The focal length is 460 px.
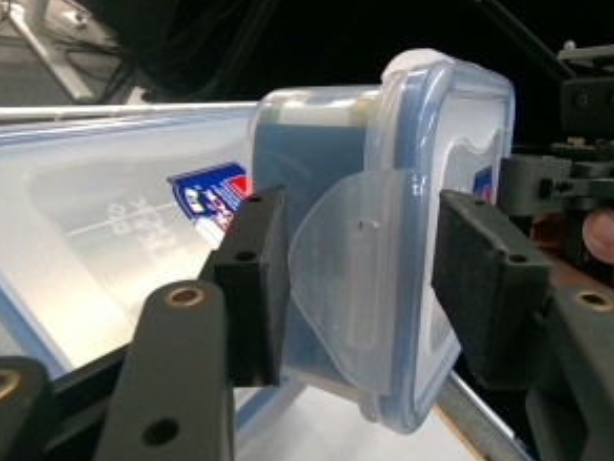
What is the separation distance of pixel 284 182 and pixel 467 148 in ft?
0.220

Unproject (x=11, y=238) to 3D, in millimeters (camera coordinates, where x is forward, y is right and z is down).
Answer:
(137, -87, 3)

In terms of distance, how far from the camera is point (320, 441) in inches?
18.08

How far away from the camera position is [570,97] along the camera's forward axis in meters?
0.250

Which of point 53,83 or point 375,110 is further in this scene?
point 53,83

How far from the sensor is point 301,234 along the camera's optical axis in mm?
142

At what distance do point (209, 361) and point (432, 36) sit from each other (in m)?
1.255

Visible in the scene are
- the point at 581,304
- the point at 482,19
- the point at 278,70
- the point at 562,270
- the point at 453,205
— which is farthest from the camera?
the point at 278,70

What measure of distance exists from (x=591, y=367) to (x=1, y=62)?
1.878m

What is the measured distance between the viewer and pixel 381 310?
124mm

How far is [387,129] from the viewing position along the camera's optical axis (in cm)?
11.2

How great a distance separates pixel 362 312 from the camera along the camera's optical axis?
12.9 cm

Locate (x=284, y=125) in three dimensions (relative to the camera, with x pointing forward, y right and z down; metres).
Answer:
(0.140, -0.007, -0.032)

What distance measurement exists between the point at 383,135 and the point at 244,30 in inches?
57.49

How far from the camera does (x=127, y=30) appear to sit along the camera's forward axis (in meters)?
1.773

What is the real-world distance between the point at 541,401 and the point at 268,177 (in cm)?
10.1

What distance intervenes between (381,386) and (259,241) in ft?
0.231

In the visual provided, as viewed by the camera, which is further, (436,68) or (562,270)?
(562,270)

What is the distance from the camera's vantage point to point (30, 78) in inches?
61.04

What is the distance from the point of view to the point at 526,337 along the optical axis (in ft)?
0.257

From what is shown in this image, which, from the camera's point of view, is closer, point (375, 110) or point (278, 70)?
point (375, 110)

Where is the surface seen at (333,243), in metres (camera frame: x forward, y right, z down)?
(0.132, 0.008, 0.004)

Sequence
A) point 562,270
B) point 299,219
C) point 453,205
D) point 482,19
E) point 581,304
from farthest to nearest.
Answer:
point 482,19 → point 562,270 → point 299,219 → point 453,205 → point 581,304
